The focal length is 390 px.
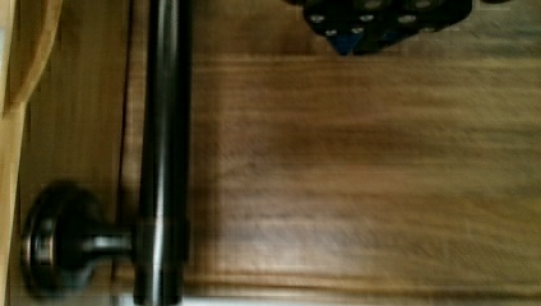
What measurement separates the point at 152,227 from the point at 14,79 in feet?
0.28

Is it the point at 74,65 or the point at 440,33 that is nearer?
the point at 74,65

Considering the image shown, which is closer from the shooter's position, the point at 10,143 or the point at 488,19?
the point at 10,143

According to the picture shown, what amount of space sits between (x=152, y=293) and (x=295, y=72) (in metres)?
0.16

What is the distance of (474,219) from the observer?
238 mm

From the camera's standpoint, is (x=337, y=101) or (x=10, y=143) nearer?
(x=10, y=143)

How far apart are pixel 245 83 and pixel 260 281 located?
12.6 cm

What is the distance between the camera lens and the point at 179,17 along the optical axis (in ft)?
0.64

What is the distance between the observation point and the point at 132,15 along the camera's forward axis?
26.7 cm

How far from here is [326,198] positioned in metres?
0.24

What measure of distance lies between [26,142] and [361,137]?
0.18m

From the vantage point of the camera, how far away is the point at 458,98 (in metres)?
0.25

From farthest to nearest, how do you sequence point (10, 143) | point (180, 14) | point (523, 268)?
point (523, 268), point (180, 14), point (10, 143)

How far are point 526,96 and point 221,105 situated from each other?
194 mm

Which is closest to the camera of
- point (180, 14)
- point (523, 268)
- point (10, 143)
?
point (10, 143)

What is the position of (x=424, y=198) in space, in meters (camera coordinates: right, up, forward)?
(0.090, -0.030, 0.241)

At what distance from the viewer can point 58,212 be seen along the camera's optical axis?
0.552ft

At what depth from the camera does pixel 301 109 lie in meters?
0.26

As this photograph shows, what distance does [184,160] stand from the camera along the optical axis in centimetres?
18.8

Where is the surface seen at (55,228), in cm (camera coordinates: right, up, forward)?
(-9.2, -3.3, 16.4)

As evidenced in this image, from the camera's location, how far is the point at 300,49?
0.26m

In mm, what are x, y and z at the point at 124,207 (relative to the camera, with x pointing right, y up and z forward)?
(-96, -37, 248)

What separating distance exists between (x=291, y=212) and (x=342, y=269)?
46 millimetres
